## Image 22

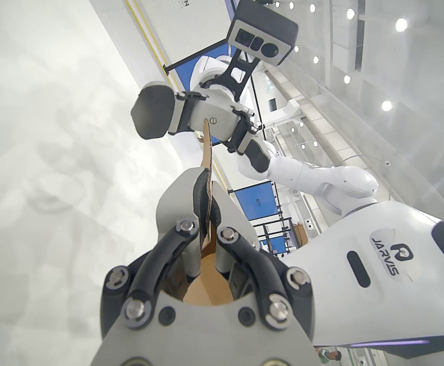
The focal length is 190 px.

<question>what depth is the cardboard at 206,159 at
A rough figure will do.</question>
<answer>135 millimetres</answer>
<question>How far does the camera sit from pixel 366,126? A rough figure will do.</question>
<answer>4537 millimetres</answer>
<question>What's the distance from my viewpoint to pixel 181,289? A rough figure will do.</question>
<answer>85 millimetres</answer>
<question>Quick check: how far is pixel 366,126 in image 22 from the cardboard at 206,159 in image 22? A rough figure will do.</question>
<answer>5768 millimetres</answer>
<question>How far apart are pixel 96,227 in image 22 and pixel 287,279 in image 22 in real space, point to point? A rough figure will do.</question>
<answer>299 millimetres</answer>
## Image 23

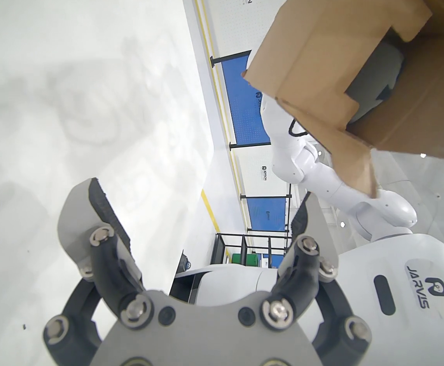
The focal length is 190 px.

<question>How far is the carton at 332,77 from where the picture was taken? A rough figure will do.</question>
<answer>102 millimetres</answer>
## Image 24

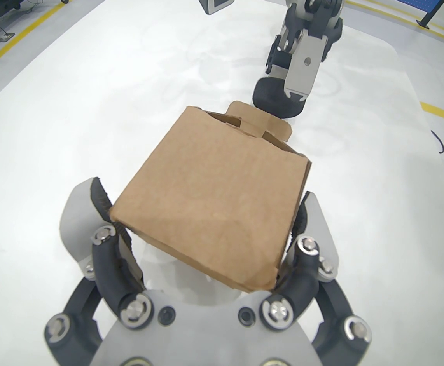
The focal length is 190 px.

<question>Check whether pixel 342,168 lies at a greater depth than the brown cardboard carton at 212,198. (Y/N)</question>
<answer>Y</answer>
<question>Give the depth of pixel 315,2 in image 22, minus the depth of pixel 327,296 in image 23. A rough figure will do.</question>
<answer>4316 millimetres</answer>
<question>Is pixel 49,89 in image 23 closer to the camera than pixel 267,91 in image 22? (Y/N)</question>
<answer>Y</answer>
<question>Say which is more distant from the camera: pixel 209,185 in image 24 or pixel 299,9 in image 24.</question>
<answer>pixel 299,9 in image 24</answer>
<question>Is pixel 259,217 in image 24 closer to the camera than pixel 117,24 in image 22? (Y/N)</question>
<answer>Y</answer>
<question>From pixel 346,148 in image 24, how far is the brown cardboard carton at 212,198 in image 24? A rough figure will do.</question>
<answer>217 millimetres</answer>
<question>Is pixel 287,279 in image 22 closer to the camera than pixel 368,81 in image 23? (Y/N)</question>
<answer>Y</answer>
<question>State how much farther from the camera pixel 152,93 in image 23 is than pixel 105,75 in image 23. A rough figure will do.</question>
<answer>102 millimetres</answer>
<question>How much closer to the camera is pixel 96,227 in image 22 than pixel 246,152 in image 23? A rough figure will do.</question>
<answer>3409 millimetres</answer>
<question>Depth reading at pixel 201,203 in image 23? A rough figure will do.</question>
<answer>2133 millimetres</answer>
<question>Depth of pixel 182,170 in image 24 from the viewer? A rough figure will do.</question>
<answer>96 millimetres</answer>
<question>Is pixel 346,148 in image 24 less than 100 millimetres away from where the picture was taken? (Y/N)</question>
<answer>N</answer>
